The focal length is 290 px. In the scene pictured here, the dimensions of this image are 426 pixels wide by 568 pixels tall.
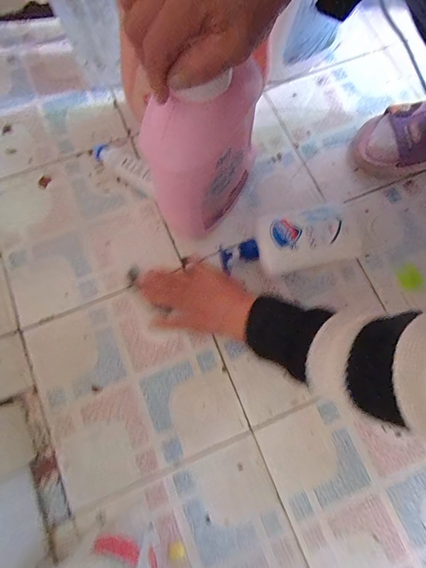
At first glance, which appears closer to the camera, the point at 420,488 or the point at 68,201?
the point at 420,488

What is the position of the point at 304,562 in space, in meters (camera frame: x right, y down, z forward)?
(0.111, 0.337, 0.353)

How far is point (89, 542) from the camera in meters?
0.35

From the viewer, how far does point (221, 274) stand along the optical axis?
428 millimetres

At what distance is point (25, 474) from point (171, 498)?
0.621 feet

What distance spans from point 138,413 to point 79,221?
306mm

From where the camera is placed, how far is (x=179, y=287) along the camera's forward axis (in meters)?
0.43

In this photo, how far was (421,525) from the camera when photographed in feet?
1.19

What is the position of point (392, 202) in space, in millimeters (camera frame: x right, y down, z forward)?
(286, -130, 465)

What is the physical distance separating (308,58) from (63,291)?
54.4cm

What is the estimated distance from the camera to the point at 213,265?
0.44 metres

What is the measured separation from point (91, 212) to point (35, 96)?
9.82 inches

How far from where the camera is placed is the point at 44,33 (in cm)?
56.0

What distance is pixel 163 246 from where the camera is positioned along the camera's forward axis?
449 mm

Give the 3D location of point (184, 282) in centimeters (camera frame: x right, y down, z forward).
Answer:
(-4.2, -0.2, 43.0)

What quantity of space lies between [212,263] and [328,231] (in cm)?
16.8

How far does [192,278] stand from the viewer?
432mm

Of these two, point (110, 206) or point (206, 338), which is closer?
point (206, 338)

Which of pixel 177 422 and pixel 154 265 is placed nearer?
pixel 177 422

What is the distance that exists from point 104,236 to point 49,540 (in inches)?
15.72

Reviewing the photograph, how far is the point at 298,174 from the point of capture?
18.84 inches
